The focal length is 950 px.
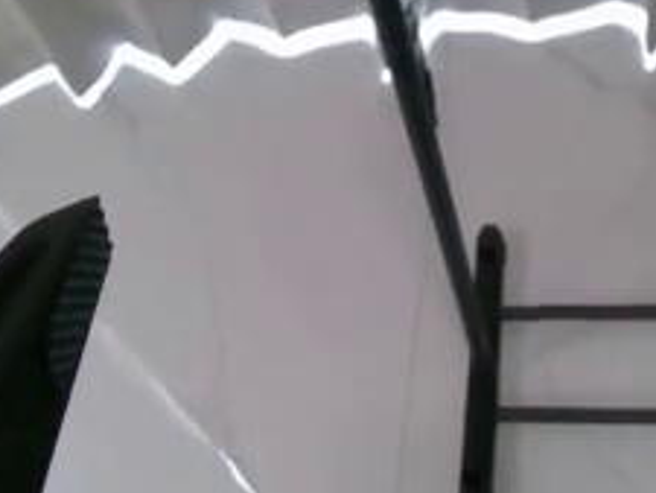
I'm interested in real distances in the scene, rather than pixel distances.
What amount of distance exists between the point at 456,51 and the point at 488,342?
1.764 feet

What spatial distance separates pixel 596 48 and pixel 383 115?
1.096ft

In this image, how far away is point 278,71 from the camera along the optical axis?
4.985 feet

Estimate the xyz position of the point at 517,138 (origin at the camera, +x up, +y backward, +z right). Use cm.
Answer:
(15.4, -134.8, 27.4)

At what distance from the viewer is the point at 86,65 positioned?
62.03 inches

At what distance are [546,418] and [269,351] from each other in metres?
0.37

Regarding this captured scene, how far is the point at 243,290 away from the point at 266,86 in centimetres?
36.6

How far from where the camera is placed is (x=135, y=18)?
151.6cm

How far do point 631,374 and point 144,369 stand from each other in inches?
24.85

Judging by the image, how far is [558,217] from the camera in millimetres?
1266

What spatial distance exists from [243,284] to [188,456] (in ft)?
0.82

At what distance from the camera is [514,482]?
108.6cm

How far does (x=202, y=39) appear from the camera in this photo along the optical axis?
1.56m

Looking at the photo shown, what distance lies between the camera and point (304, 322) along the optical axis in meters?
1.27

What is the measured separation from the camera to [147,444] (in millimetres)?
1227

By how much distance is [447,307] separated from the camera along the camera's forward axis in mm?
1232

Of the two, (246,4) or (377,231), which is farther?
(246,4)

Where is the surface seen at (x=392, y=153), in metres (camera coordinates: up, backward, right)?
(0.136, -1.389, 0.097)

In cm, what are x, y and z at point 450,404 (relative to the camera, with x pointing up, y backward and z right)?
(-19.4, -116.0, 15.2)
